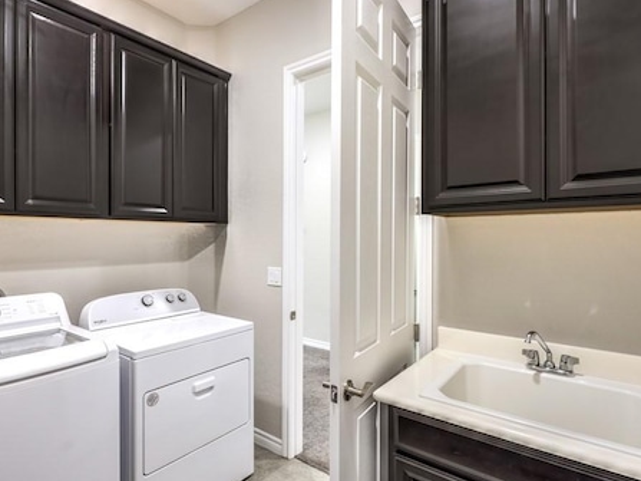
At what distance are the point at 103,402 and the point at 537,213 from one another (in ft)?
5.96

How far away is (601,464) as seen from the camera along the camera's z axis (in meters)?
0.96

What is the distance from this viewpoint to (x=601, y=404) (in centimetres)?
142

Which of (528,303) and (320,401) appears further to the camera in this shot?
(320,401)

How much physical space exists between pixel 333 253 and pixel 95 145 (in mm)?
1456

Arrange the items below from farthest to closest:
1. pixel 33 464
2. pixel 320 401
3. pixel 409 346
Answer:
pixel 320 401 > pixel 409 346 > pixel 33 464

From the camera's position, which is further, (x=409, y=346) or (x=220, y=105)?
(x=220, y=105)

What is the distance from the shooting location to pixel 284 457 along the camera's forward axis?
2.35 meters

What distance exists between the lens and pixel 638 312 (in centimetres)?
146

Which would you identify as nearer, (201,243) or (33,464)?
(33,464)

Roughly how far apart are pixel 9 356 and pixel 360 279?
143cm

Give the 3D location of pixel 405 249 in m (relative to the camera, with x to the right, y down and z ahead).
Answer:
(0.34, 0.04, 1.65)

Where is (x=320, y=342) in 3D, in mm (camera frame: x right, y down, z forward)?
(-23, 1210, 4595)

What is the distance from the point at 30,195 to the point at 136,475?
4.28ft

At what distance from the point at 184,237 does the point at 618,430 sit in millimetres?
2443

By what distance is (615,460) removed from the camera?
96cm

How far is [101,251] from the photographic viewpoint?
2214mm

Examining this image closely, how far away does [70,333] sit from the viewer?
5.39ft

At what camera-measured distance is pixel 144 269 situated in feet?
8.02

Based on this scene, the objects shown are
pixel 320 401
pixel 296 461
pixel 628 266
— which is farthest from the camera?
pixel 320 401

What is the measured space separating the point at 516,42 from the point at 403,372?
1.20 metres

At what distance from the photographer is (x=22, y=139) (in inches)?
62.3

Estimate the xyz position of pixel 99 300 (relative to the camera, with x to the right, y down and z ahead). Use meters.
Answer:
(-1.18, 0.32, 1.95)
